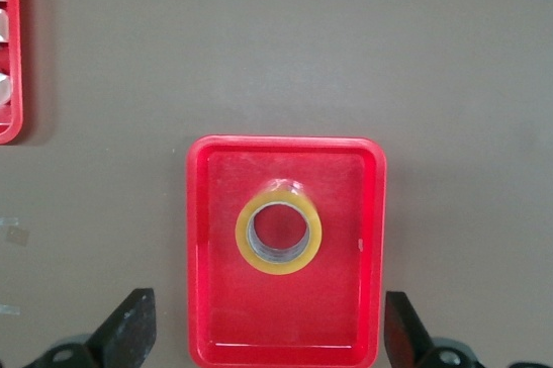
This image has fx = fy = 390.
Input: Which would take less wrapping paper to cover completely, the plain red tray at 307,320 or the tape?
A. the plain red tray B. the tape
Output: B.
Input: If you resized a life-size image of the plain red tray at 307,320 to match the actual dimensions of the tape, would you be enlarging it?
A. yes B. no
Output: B.
